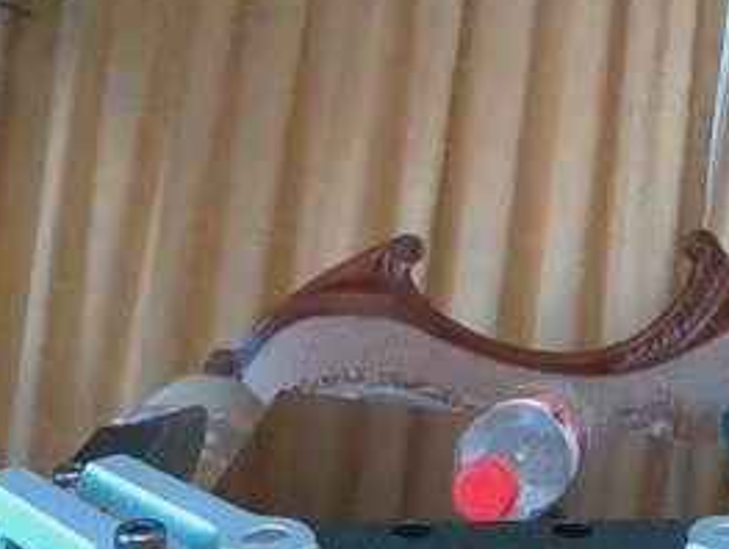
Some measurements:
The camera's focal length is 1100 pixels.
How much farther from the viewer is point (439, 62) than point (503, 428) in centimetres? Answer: 193 cm
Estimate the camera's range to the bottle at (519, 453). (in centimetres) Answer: 61 cm
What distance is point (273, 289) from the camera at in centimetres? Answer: 259 cm
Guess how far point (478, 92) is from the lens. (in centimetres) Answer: 256 cm
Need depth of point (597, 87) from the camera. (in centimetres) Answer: 255 cm
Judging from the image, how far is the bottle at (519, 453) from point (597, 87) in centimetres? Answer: 207 cm
